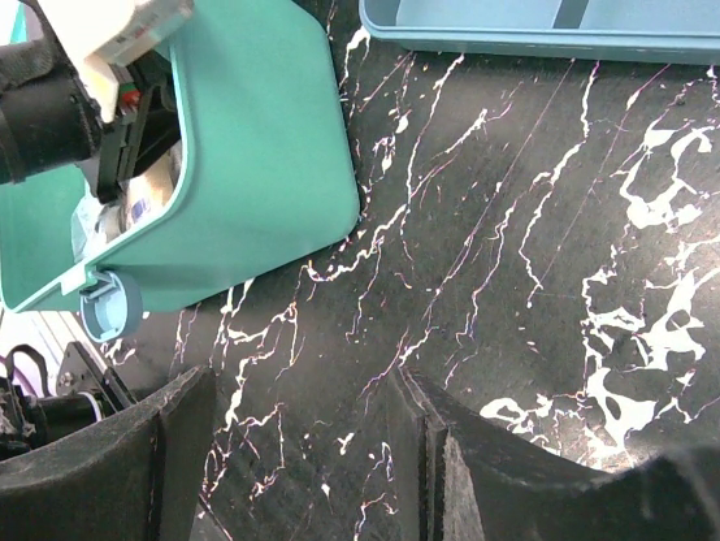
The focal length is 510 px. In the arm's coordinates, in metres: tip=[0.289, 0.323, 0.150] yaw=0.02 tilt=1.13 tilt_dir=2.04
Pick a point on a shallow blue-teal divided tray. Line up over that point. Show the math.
Shallow blue-teal divided tray: pixel (571, 38)
Spot straight below the gripper: (488, 366)
Gap right in the picture ≈ 0.053 m
Gap up in the picture ≈ 0.129 m
Picture right, in the arm's axes = (cos(yaw), sin(yaw)) = (cos(0.02), sin(0.02)) = (1.000, 0.020)
Picture up, in the arm's axes = (-sin(yaw), cos(yaw)) = (-0.020, 1.000)
Move = gap right × picture right + gap up × picture up = 0.053 × (1.000, 0.020) + 0.129 × (-0.020, 1.000) = (0.050, 0.130) m
New position = tip + move = (0.289, 0.323) + (0.050, 0.130) = (0.339, 0.453) m
Length of the move = √(0.050² + 0.130²) = 0.139 m
Lined up already (within 0.02 m)? 0.139 ≥ 0.02, so no
